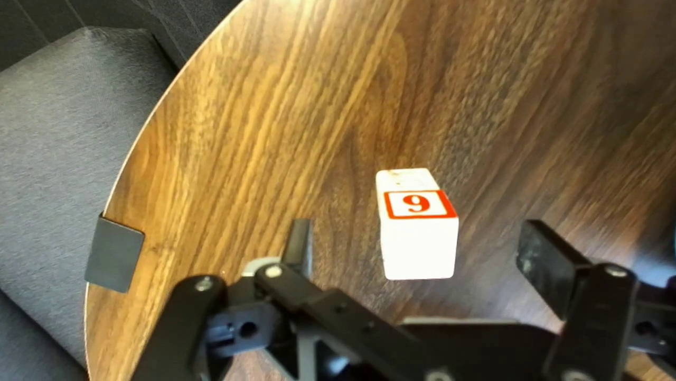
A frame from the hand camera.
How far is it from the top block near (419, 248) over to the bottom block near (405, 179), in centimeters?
Around 4.6cm, point to point.

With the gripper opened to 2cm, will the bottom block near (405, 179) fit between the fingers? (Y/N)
N

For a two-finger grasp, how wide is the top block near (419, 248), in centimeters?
Around 3.3cm across.

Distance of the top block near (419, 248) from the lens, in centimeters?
Looks like 16.7cm.

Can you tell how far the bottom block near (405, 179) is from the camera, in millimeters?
Its depth is about 201mm.

